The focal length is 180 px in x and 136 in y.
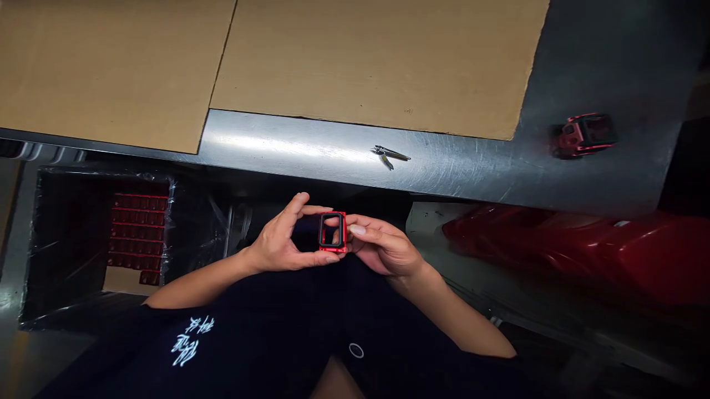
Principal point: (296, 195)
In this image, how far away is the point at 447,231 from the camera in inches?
39.94

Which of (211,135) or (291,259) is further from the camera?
(211,135)

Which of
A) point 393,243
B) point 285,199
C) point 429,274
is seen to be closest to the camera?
point 393,243

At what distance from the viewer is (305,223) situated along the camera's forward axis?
25.5 centimetres

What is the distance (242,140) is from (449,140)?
1.078 feet

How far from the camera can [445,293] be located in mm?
218

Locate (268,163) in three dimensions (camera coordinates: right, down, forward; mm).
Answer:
(-47, -71, 290)

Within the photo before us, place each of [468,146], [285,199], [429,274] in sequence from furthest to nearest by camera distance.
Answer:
[285,199] → [468,146] → [429,274]

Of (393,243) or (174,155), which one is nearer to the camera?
(393,243)

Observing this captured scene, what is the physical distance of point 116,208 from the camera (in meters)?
0.601

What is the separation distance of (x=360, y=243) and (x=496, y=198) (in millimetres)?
234

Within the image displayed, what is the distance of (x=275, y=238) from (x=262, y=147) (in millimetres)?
195

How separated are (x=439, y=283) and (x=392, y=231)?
0.101 meters

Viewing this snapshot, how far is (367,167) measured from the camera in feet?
0.913

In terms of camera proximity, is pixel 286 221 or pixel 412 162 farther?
pixel 412 162

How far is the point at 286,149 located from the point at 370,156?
0.442 ft

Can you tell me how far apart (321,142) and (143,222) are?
69.1 cm

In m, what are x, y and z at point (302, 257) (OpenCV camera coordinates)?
(0.007, 0.095, 0.202)

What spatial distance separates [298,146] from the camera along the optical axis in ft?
0.938

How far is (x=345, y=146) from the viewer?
0.280m

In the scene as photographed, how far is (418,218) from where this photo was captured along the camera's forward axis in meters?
1.050

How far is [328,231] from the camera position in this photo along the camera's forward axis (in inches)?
9.02

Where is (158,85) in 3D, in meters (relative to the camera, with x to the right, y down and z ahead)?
(-0.231, -0.243, 0.291)
